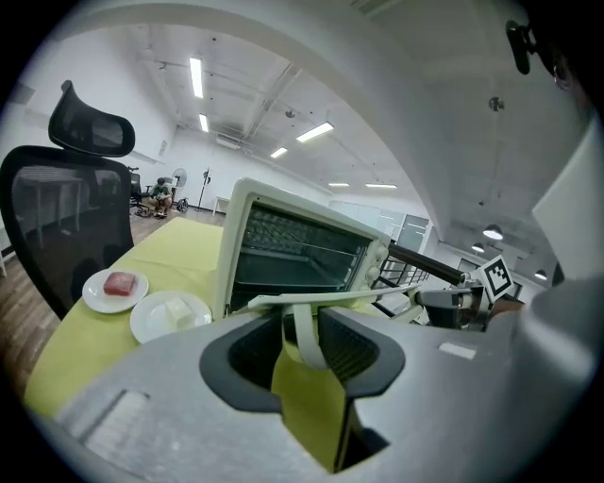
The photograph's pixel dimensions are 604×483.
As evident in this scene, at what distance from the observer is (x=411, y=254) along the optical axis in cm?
73.9

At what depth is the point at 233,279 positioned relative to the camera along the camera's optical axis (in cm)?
22.3

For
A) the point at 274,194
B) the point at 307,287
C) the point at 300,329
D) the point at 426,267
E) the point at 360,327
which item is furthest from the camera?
the point at 426,267

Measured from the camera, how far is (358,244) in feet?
1.285

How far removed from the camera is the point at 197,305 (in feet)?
0.801

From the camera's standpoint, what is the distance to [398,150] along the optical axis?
1.426 meters

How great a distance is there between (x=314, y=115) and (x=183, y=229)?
3935mm

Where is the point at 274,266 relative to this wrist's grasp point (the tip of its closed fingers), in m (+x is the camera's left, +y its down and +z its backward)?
(0.087, 0.030, -0.309)

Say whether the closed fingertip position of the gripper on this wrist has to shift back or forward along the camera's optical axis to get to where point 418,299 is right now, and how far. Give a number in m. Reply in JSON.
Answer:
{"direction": "forward", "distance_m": 0.095}

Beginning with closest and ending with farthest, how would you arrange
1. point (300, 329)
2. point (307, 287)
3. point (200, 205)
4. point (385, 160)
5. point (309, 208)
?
point (300, 329) → point (309, 208) → point (307, 287) → point (385, 160) → point (200, 205)

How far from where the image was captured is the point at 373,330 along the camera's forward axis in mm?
61

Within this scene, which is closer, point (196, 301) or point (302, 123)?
point (196, 301)

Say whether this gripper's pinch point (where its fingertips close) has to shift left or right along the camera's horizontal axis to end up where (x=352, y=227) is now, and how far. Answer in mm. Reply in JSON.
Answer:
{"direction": "right", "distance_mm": 108}

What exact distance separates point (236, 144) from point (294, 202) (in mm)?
5973

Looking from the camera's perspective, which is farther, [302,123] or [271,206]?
[302,123]

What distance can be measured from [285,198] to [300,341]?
19.0 centimetres

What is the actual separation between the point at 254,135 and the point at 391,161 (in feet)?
15.273

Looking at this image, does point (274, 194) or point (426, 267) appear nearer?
point (274, 194)

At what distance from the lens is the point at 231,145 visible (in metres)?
4.436

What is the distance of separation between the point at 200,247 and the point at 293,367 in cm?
54.5

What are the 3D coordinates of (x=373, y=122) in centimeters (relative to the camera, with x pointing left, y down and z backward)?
(-76.2, -122.7, -114.4)

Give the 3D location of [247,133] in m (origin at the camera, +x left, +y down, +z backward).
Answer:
(1.895, -3.796, -4.250)

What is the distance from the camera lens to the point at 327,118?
2872 mm

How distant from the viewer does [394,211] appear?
4659mm

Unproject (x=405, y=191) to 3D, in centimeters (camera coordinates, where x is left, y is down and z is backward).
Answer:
(-384.3, -172.6, -439.2)

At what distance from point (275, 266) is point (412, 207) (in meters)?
5.681

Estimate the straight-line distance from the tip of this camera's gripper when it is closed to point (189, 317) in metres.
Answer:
0.248
